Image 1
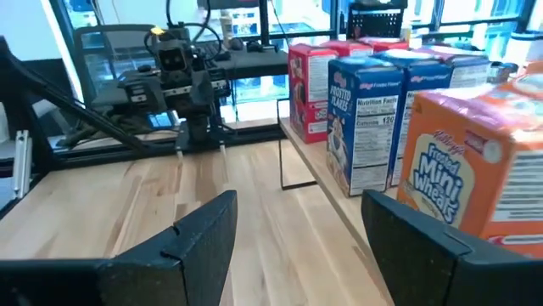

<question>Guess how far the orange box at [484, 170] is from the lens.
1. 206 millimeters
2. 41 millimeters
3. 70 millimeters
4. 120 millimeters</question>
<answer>4</answer>
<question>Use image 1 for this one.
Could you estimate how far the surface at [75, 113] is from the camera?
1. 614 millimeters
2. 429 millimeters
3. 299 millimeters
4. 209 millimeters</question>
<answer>1</answer>
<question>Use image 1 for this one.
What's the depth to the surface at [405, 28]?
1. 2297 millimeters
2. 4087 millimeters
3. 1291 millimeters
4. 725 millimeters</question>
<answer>1</answer>
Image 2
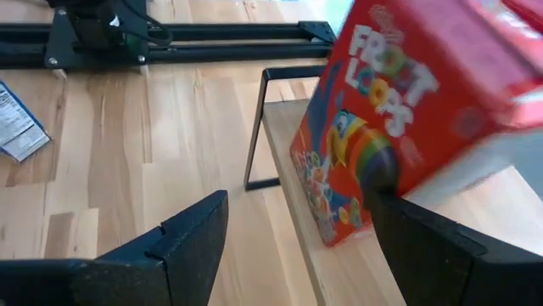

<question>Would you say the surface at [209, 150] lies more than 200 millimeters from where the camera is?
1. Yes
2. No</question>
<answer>1</answer>
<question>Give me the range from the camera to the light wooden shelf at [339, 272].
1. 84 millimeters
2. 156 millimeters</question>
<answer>2</answer>
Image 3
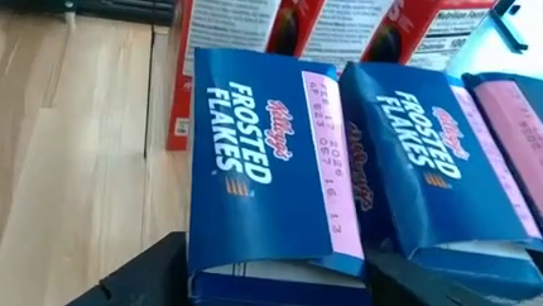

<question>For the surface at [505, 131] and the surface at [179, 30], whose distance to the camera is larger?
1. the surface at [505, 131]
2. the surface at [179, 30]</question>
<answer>2</answer>
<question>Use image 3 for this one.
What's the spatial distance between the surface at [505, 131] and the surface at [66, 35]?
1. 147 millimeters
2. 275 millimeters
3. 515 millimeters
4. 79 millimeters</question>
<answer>3</answer>
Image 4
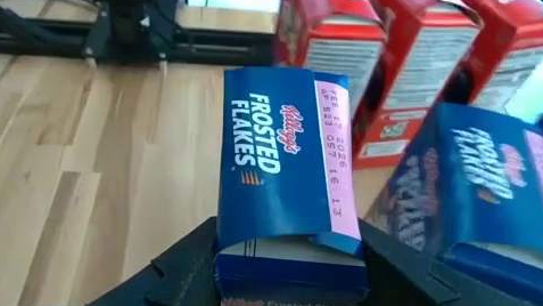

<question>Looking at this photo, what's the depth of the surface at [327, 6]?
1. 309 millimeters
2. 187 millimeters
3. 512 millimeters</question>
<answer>2</answer>
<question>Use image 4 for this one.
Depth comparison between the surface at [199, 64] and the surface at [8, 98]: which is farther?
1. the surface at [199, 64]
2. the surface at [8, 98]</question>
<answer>1</answer>
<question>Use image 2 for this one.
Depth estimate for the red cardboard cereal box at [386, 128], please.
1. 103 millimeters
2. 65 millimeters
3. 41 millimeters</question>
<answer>1</answer>
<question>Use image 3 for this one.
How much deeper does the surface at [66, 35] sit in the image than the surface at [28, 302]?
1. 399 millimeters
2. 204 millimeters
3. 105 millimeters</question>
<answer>2</answer>
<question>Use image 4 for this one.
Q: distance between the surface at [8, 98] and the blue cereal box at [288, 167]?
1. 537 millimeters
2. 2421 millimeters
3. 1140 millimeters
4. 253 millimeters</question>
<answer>1</answer>
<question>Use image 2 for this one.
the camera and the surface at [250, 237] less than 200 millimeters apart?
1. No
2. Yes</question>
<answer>1</answer>
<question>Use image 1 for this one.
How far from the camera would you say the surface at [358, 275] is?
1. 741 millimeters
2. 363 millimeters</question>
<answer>2</answer>
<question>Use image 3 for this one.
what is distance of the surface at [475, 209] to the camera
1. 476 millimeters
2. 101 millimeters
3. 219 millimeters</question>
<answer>2</answer>
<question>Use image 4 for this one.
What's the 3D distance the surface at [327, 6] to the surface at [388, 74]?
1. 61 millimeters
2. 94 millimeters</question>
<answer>1</answer>
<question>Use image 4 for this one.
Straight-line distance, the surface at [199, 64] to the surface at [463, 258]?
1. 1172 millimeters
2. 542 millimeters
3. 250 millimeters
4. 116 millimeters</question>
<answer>2</answer>
